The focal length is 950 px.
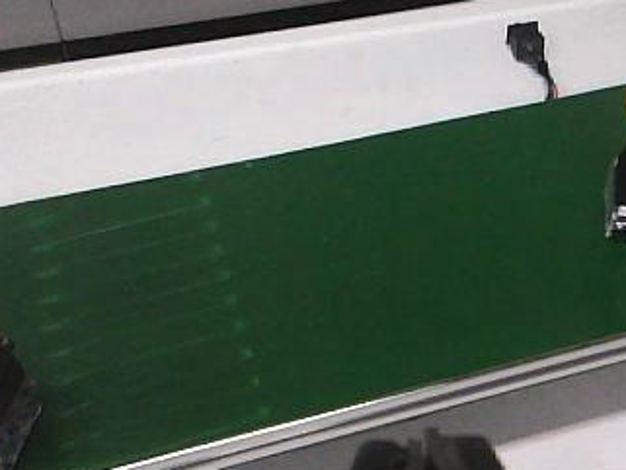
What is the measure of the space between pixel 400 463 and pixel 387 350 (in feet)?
0.945

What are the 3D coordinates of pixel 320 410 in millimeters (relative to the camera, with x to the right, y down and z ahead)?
(3, 70, 381)

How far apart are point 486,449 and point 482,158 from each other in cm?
36.5

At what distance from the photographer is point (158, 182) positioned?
462mm

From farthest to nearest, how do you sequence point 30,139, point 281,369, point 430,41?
1. point 430,41
2. point 30,139
3. point 281,369

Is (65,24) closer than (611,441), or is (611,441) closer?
(611,441)

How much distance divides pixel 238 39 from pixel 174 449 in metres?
0.338

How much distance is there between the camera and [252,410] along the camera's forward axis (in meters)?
0.382

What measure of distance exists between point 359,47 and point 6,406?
1.183ft

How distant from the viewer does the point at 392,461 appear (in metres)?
0.111

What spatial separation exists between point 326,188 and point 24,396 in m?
0.166

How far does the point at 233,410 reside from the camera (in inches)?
15.06

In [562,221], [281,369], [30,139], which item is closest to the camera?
[281,369]

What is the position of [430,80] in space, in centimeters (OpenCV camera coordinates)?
(7.4, -9.8, 60.9)

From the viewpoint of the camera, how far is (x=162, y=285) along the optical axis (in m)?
0.424

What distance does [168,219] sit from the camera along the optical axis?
0.448 meters

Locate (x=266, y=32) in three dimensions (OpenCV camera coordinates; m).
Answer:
(-0.030, -0.133, 0.643)

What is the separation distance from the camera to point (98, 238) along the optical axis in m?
0.442

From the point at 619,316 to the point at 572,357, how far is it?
2.8 cm

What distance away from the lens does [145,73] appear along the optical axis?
0.619m

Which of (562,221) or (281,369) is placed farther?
(562,221)

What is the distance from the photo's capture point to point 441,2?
67.0cm

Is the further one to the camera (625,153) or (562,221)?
(562,221)
